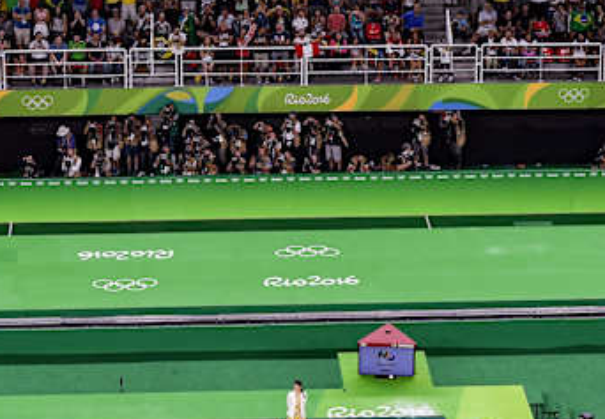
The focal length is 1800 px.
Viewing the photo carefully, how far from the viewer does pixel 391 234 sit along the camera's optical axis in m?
33.8

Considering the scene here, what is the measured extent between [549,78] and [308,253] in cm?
690

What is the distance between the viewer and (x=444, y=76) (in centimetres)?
3586

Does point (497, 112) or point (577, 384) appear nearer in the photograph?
point (577, 384)

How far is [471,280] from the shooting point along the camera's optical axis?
31690mm

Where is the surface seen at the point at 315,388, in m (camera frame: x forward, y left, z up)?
(29.36, -0.21, -2.90)

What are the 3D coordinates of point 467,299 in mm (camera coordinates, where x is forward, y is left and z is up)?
(30933, -2828, -1541)

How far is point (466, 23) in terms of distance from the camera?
36.7 meters

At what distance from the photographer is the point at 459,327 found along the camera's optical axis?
99.5 feet

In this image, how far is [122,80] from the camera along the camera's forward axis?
35.8m

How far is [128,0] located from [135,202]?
4.33 m

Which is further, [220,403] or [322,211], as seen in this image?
[322,211]

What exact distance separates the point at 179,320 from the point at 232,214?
189 inches

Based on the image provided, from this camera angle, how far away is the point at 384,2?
37.0m

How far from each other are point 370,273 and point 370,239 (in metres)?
1.71

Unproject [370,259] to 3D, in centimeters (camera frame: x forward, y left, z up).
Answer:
(3262, -123, -89)

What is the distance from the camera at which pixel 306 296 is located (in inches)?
1222

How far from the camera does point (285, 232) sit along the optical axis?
34.1 metres

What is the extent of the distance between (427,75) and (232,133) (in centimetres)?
404

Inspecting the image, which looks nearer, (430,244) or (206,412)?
(206,412)

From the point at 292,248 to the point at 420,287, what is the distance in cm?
293
